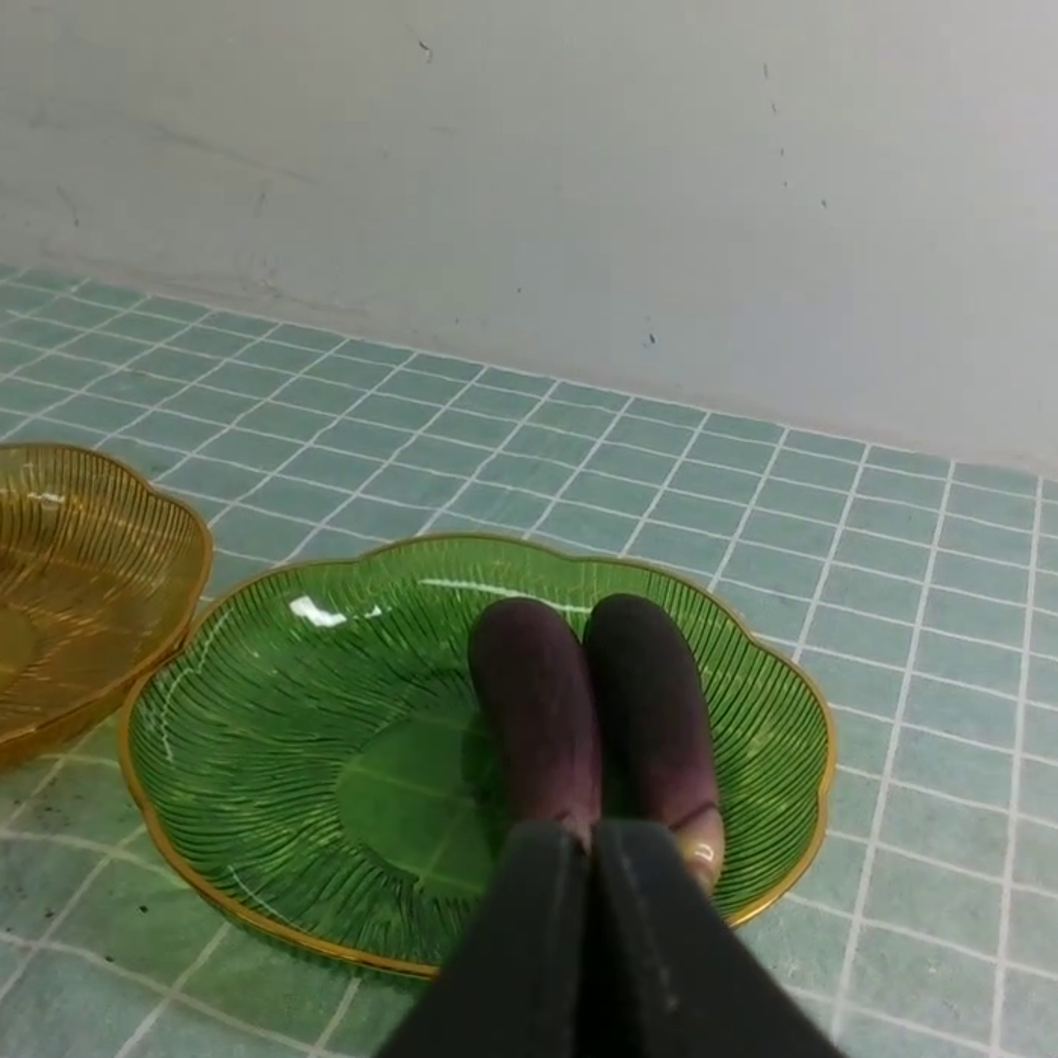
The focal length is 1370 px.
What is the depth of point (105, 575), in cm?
60.7
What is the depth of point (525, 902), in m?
0.098
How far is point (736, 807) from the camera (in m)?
0.507
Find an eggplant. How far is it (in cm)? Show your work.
Location: (653, 709)
Endpoints: (614, 753), (710, 733)
Size in pixels = sqrt((710 - 614)^2 + (753 - 733)^2) = 98 px
Actual size: about 3.6 cm
Distance = focal length * actual size / size in pixels = 1370 * 3.6 / 98 = 50.3 cm
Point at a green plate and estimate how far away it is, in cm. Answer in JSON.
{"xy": [309, 746], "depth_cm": 53.1}
